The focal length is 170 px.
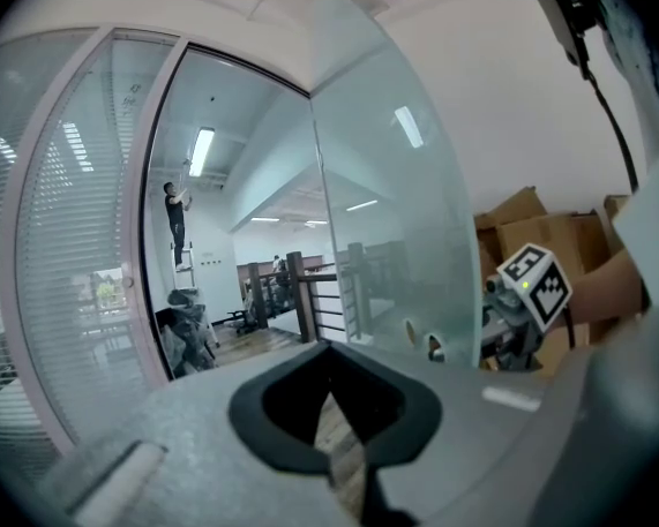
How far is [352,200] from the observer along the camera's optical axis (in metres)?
0.86

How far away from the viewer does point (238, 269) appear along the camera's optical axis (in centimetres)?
343.0

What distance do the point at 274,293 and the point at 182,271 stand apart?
167.6 centimetres

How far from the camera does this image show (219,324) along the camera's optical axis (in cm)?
302.9

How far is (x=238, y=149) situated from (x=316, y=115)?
2.48 meters

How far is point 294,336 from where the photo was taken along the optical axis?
2.43m

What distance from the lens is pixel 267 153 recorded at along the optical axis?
200.5 centimetres

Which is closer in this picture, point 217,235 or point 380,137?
point 380,137

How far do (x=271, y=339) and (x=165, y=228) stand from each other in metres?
2.77

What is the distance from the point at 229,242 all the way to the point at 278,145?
238.4cm

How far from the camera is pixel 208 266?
3.01m

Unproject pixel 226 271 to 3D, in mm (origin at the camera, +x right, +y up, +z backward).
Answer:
(-2139, -183, -3268)

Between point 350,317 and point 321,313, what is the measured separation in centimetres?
92.7

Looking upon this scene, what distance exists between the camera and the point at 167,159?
1984mm

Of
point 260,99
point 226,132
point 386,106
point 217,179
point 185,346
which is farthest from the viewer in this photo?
point 217,179

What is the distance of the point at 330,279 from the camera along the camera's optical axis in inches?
64.84

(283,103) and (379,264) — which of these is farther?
(283,103)

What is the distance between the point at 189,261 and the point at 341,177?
9.408 feet

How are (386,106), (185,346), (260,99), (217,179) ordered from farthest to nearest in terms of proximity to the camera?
(217,179)
(260,99)
(185,346)
(386,106)

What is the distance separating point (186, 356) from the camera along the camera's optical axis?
3.313 ft

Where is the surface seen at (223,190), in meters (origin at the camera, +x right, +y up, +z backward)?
(-2.357, 1.620, -3.273)

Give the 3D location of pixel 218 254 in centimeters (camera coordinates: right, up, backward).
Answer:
(-228.2, 17.8, -317.2)

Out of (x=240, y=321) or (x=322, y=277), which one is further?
(x=240, y=321)
